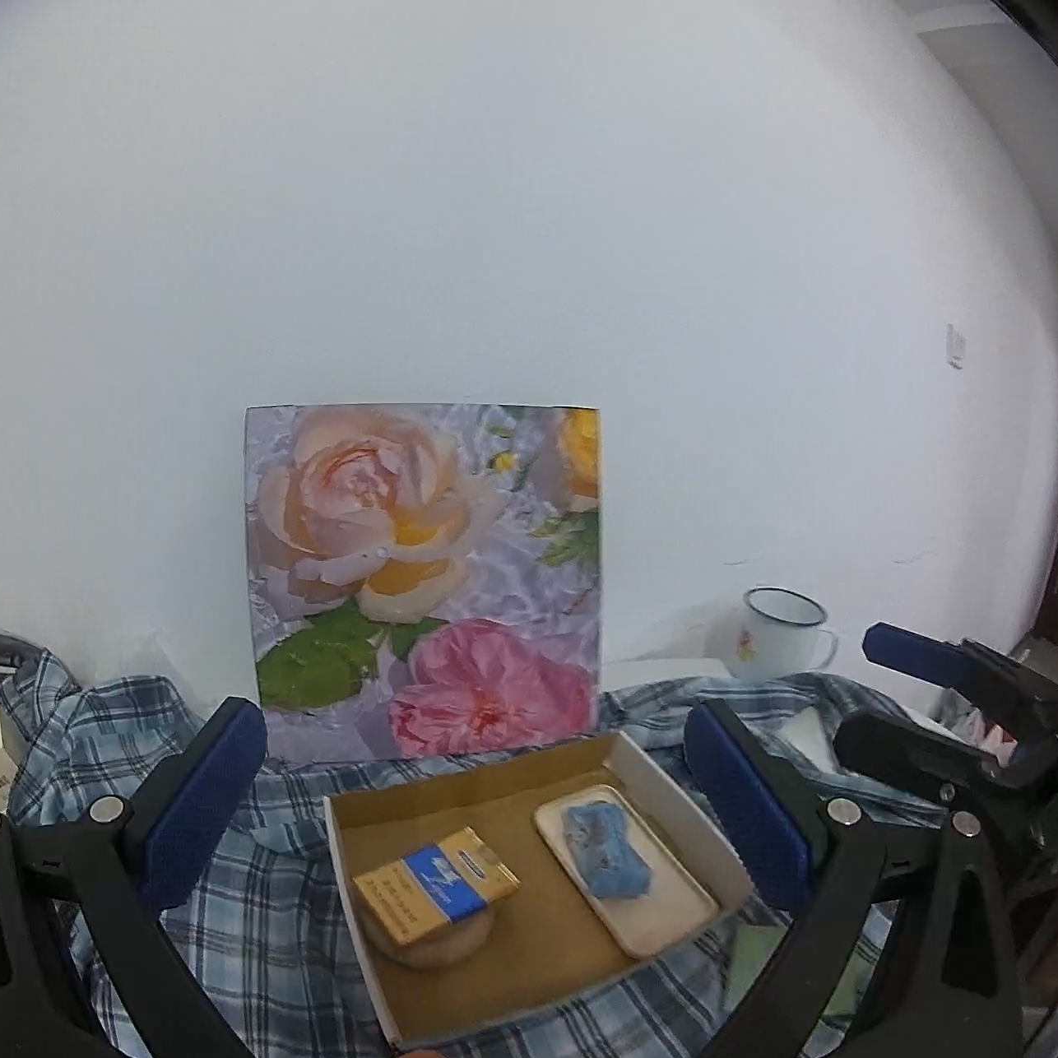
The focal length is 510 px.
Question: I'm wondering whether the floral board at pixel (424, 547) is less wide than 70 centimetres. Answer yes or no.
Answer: yes

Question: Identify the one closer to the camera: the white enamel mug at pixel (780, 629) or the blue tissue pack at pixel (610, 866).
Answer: the blue tissue pack

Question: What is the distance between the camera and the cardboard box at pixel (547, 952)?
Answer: ~23.7 centimetres

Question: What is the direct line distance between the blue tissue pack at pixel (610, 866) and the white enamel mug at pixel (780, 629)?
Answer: ~34.7 centimetres

